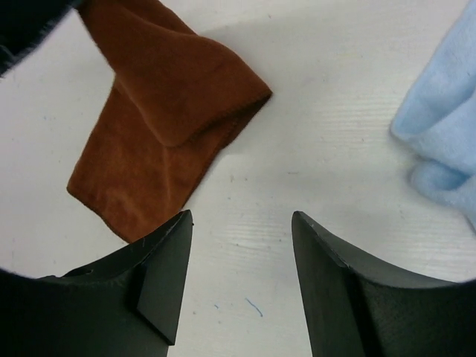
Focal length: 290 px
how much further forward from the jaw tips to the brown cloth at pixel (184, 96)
12.9 cm
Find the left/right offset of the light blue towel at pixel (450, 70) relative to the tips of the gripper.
15.6 cm right
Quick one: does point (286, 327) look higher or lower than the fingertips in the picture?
lower
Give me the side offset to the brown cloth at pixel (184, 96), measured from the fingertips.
4.9 cm left
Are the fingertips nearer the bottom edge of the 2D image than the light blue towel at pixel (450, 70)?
yes
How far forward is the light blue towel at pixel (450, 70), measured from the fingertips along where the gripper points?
12.2 cm
